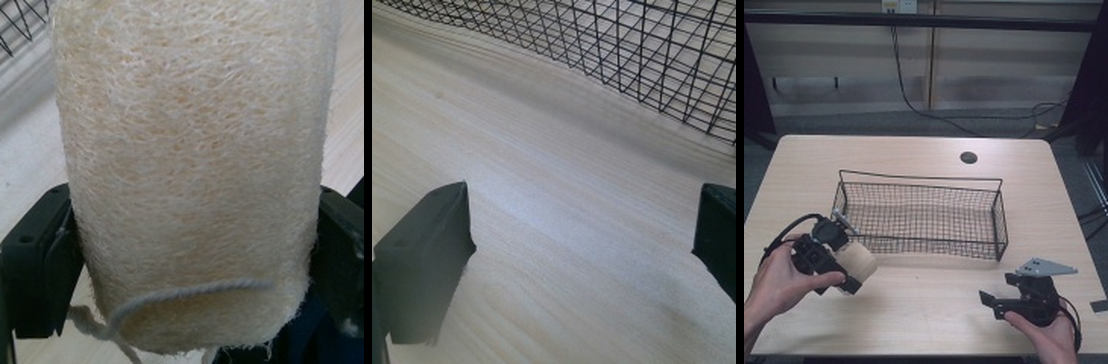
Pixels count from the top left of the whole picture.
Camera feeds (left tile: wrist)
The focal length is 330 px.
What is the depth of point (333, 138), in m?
0.22
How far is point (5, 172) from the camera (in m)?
0.18
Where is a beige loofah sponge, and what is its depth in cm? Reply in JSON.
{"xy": [191, 167], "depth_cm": 5.6}
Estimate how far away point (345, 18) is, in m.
0.22
